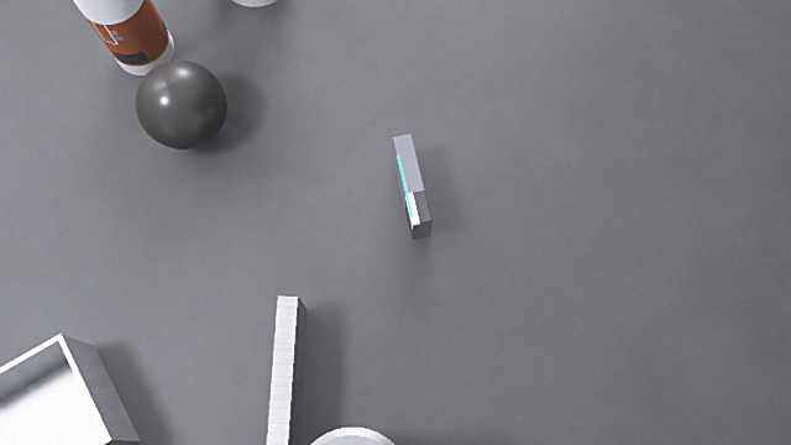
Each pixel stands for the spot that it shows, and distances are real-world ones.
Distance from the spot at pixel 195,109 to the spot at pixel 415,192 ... 0.17 m
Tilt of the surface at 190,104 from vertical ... 53 degrees
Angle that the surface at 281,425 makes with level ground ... 0 degrees
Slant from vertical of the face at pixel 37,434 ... 90 degrees
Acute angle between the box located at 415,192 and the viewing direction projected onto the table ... 11 degrees
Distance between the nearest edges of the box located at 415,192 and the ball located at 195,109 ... 0.13 m
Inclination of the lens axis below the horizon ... 72 degrees
